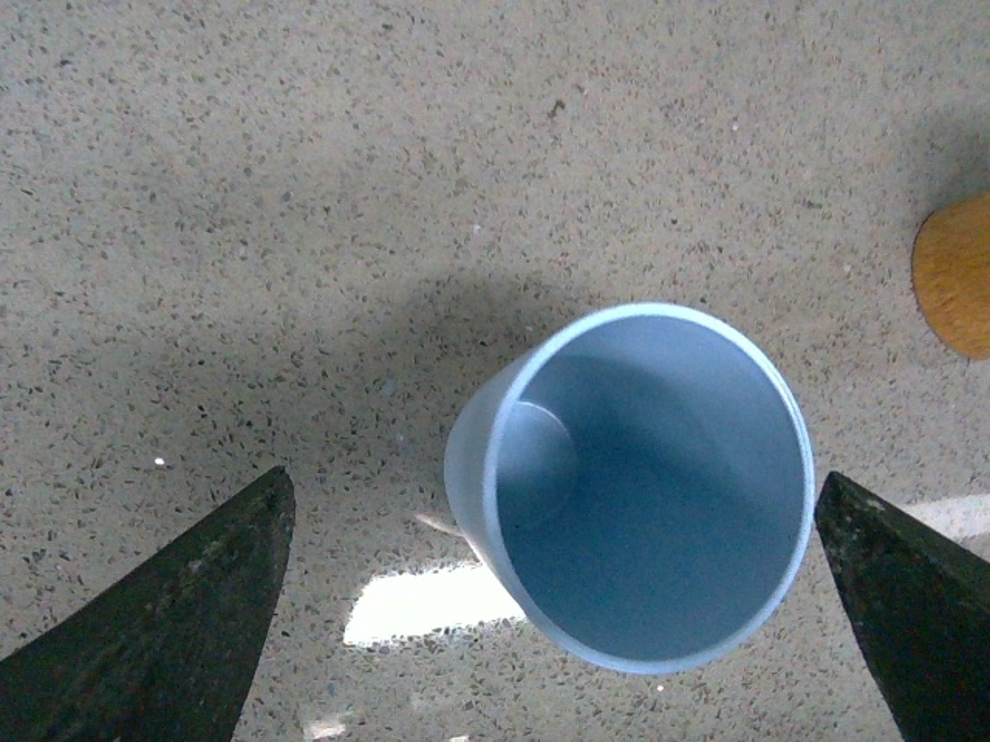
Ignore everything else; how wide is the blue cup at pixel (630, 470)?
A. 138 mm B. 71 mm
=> B.
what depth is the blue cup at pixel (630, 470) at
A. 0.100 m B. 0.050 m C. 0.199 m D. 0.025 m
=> C.
